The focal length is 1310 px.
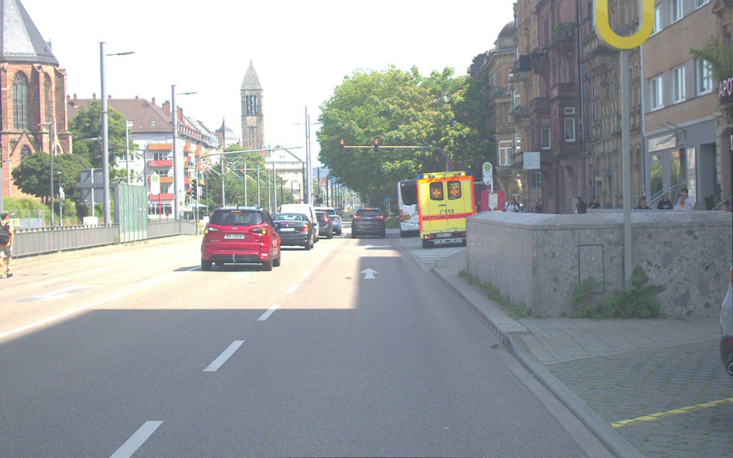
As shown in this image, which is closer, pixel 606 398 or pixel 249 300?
pixel 606 398

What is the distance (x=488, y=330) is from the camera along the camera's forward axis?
16644mm

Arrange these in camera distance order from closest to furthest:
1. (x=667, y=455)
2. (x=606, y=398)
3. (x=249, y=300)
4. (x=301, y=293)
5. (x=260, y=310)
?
(x=667, y=455), (x=606, y=398), (x=260, y=310), (x=249, y=300), (x=301, y=293)

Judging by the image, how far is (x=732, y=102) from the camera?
48.3 m

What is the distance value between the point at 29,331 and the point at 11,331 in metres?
0.32

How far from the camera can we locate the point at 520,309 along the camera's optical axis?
18115mm

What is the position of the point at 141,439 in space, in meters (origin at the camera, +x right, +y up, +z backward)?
(-1.49, -1.43, -8.75)

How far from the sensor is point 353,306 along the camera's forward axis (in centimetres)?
2070

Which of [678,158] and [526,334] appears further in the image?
[678,158]

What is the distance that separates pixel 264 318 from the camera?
18.5 metres

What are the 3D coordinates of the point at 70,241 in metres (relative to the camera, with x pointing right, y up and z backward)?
(-10.57, -0.61, -47.09)

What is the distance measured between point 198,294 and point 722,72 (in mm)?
33035

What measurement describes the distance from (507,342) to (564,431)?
236 inches

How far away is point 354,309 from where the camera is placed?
2024 centimetres

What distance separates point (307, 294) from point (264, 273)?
7400mm

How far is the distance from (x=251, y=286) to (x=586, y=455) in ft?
60.4

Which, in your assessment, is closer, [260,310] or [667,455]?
[667,455]

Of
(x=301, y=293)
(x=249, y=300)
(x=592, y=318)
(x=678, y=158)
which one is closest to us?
(x=592, y=318)

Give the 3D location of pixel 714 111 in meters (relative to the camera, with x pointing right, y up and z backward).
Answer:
(13.86, 4.44, -51.73)

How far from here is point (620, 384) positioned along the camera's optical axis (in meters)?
11.2

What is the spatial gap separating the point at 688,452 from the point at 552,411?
1.95 metres

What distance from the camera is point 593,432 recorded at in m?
8.88

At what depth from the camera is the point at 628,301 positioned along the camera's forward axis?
54.7 ft
